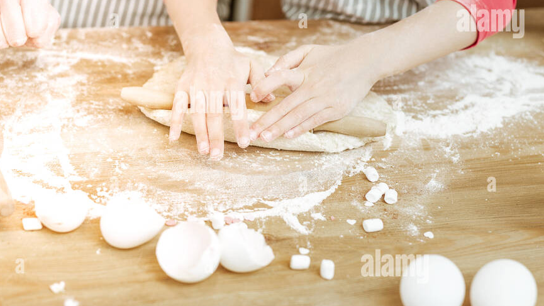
Operator: Please tell me the depth of the cracked eggshell located at <188, 251> as seen from the camera. I need it in millimeters. Roughly is fine.
Robot: 826
Operator: The cracked eggshell located at <188, 251> less wide than 90 mm?
Robot: yes
Operator: how far apart the cracked eggshell located at <188, 251> and the white egg located at <503, 294>
I need it in millimeters. Roughly is fine.
Robot: 236
Operator: I'd like the distance from the camera to the white egg located at <503, 294>. I need it in millimeters. Roughly is fine.
Robot: 794
